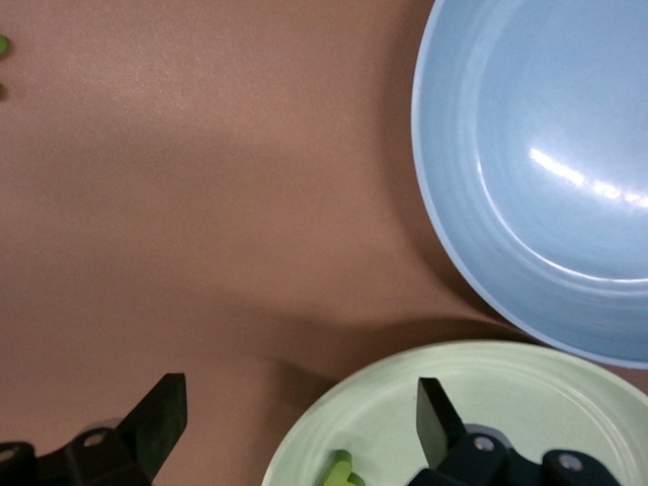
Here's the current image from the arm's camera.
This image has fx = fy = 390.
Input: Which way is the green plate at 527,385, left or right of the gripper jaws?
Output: Right.
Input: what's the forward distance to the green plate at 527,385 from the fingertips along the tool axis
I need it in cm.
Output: About 1.4 centimeters.
